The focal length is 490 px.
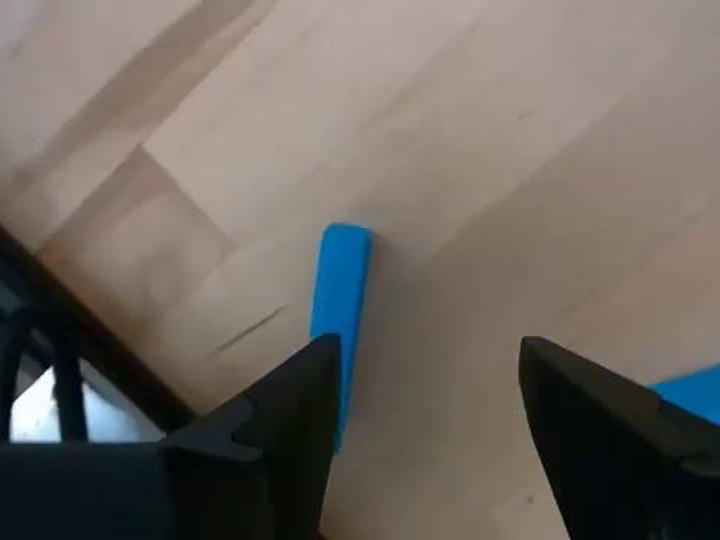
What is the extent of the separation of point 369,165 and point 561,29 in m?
0.074

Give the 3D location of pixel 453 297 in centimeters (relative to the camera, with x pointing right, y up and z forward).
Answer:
(3.4, -1.0, 17.4)

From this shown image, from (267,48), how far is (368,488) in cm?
16.7

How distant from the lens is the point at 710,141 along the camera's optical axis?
0.155 meters

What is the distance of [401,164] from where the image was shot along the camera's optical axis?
0.164 m

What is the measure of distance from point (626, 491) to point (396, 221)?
0.116 m

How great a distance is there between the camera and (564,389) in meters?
0.081

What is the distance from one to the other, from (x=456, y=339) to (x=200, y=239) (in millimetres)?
99

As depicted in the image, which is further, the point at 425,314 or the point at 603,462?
the point at 425,314

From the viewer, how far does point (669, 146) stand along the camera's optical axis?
0.157 meters

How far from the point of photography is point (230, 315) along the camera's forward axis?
0.593ft

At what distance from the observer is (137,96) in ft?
0.540

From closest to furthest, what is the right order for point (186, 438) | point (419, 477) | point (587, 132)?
point (186, 438) → point (587, 132) → point (419, 477)

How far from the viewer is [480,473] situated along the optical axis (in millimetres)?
190

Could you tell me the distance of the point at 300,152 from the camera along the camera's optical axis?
0.165 metres

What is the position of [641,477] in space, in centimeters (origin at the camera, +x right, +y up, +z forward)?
(3.7, -2.7, 6.2)

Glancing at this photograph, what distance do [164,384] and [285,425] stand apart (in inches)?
5.51

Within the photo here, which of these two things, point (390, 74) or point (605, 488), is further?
point (390, 74)

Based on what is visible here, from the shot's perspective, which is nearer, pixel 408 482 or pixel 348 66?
pixel 348 66

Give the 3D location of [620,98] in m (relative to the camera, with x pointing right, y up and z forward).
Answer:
(0.084, 0.056, 0.154)

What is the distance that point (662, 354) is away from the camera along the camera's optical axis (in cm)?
17.4

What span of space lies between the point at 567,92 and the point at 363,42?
0.223 feet

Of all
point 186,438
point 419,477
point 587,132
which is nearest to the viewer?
point 186,438
